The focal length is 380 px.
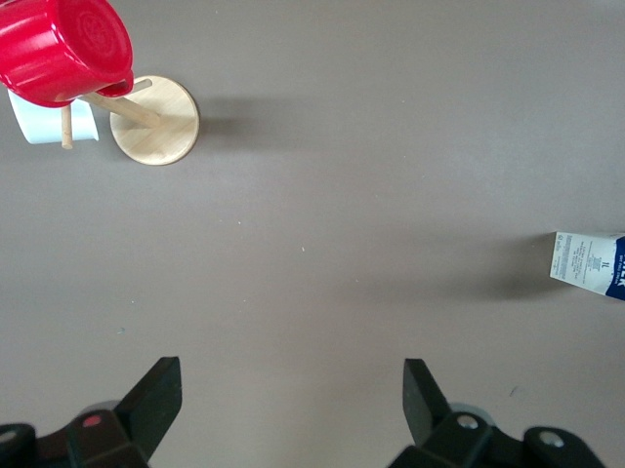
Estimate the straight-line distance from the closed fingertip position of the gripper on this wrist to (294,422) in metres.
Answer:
0.50

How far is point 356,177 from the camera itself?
55.9cm

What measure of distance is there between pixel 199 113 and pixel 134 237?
21.0 centimetres

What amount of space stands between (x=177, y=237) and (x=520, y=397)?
59.7 cm

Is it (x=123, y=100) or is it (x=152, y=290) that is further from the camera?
(x=152, y=290)

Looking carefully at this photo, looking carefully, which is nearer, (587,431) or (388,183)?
(388,183)

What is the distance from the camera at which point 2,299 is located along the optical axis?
58.2cm

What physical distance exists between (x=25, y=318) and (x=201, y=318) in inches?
10.88

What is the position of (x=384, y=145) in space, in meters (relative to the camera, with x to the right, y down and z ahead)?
(0.100, -0.135, 0.553)

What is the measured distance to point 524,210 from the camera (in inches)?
22.22

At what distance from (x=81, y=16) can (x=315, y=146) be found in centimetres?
33.7

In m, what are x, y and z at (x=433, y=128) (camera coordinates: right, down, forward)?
(0.171, -0.161, 0.550)

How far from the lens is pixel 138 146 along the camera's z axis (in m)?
0.54

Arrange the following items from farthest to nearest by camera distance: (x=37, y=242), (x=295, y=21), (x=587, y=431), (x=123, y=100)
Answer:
(x=587, y=431), (x=37, y=242), (x=295, y=21), (x=123, y=100)

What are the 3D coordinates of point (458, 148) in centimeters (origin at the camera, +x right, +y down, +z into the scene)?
(21.0, -13.2, 55.3)

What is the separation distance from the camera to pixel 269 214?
0.57m

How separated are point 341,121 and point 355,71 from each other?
73 millimetres

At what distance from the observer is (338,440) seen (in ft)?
2.01

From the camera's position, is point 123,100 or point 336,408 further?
point 336,408

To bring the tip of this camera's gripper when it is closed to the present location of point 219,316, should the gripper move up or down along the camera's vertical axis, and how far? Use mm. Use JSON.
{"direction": "down", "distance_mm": 59}

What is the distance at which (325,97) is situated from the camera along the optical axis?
1.786 ft

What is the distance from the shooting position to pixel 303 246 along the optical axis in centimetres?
57.1

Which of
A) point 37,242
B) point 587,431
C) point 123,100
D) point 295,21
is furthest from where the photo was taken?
point 587,431

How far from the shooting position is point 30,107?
1.231ft

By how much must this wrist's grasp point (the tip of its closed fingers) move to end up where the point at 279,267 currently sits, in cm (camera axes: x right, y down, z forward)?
(-4.4, -1.8, 41.1)

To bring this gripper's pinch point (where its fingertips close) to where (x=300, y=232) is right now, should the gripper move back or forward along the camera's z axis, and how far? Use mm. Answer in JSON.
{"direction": "forward", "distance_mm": 404}

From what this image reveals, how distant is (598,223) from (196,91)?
0.63 meters
